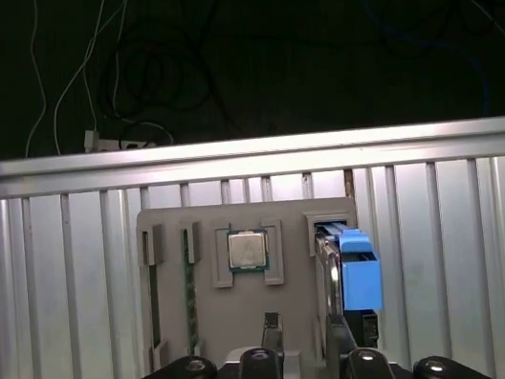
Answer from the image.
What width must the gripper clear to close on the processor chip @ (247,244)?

Looks like 3.4cm.

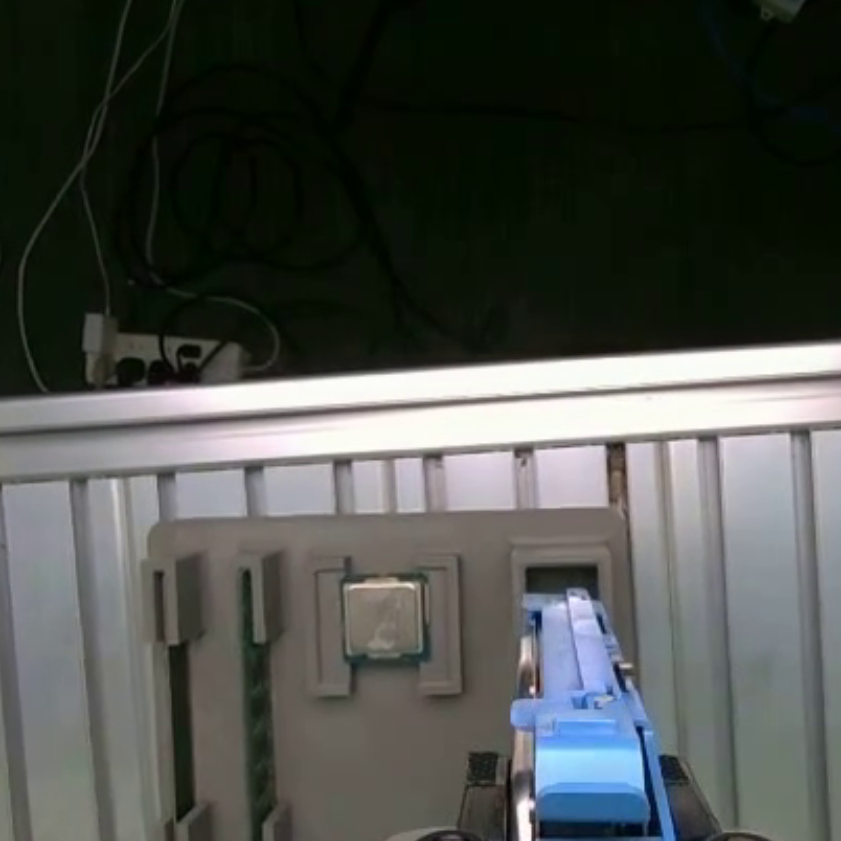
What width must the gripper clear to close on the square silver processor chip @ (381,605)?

Looks like 3.4cm.

